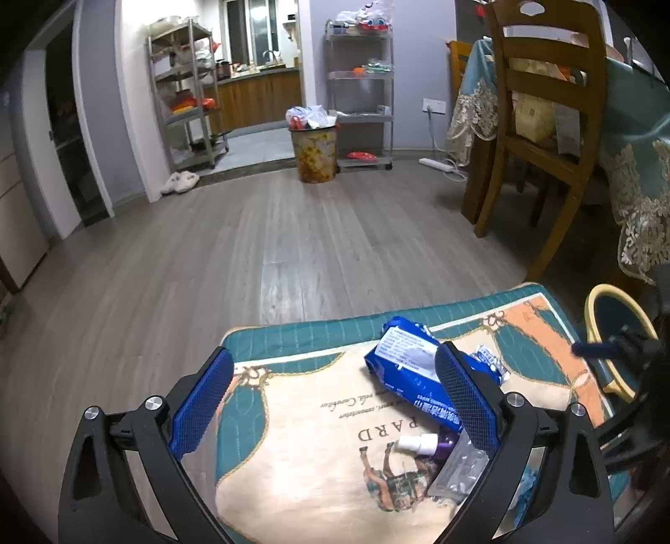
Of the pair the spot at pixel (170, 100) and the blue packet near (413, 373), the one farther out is the spot at pixel (170, 100).
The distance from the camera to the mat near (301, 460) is 201 mm.
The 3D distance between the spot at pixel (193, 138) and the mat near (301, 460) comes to 2768 mm.
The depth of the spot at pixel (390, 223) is 937 mm.
